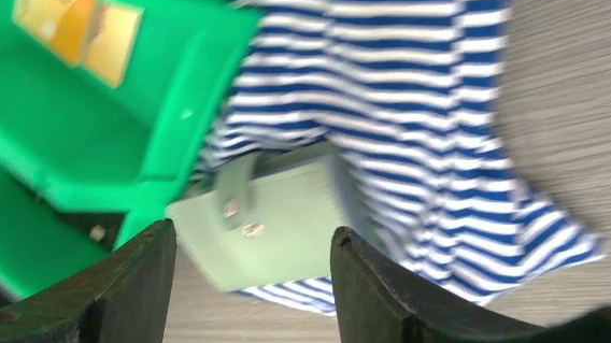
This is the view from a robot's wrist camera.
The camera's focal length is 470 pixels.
Operator: If you stood behind the camera looking the way it points, which hand would be on the side of the tan-gold credit card near (55, 1): left or right?
Robot: left
Operator: Hit the tan-gold credit card near (55, 1) from its right side, as seen in the image: would it move toward the picture's middle?
Robot: no
